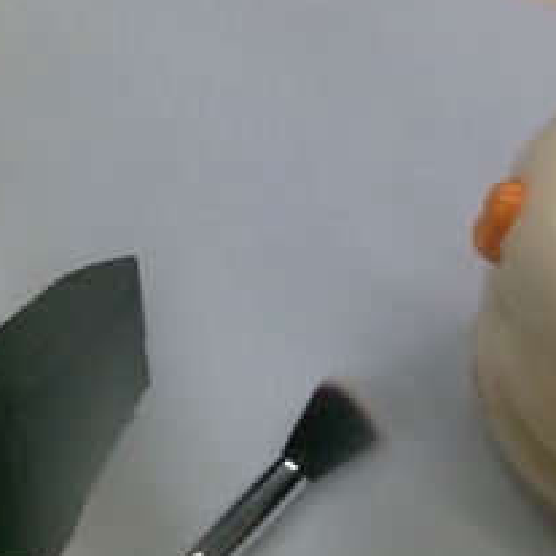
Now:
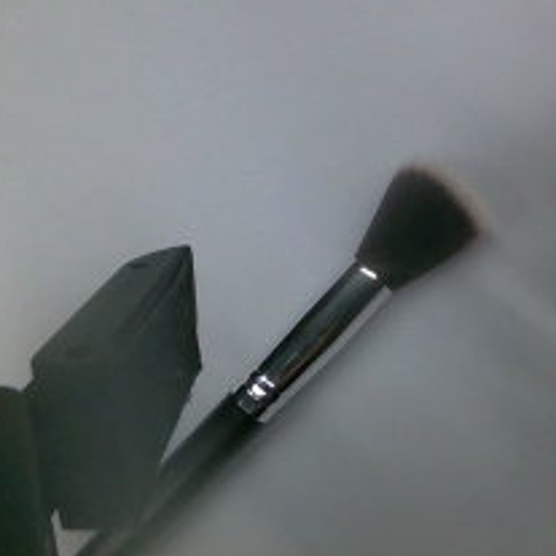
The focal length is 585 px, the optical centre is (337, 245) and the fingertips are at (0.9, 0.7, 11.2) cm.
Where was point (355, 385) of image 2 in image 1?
out of view
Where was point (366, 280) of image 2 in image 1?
[289, 471]
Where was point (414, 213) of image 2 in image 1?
[330, 415]
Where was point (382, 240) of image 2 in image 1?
[303, 438]
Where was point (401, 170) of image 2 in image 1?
[321, 384]
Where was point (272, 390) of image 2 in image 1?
out of view
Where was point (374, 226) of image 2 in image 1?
[298, 429]
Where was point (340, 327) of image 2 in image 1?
[267, 510]
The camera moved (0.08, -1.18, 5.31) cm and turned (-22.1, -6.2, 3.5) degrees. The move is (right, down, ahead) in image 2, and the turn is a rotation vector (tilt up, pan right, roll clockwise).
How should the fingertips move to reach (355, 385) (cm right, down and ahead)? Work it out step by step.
Match in image 1: out of view, so can't triangulate
Depth: about 15.0 cm
Right of the camera = (x - centre x) * depth / focal length = (355 - 337) * 15.0 / 585 = 0.5 cm
Down from the camera = (y - centre y) * depth / focal length = (385 - 245) * 15.0 / 585 = 3.6 cm
Offset = (right, down, depth) - fingertips = (0.5, 3.6, 15.0) - (0.9, 0.7, 11.2) = (-0.4, 2.9, 3.8) cm
Between the fingers? no
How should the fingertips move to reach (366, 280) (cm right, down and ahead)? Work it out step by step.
Match in image 1: (289, 471)
Lens distortion: small
Without the rotation = (289, 471) rotated by (22.1, 6.2, -3.5) degrees = (360, 235)
Shift in y = 235 - 280 = -45 px
Pixels from centre = 235 - 245 = -10 px
Depth = (focal length * move down - pixels from centre * move ahead) / shift = (585 * (-1.18) - (-10) * 5.31) / (-45) = (-690.3 - (-53.1)) / (-45) = -637.2 / (-45) = 14.2 cm
Right of the camera = (x - centre x) * depth / focal length = (366 - 337) * 14.2 / 585 = 0.7 cm
Down from the camera = (y - centre y) * depth / focal length = (280 - 245) * 14.2 / 585 = 0.8 cm
Offset = (right, down, depth) - fingertips = (0.7, 0.8, 14.2) - (0.9, 0.7, 11.2) = (-0.2, 0.1, 3.0) cm
Between the fingers? no
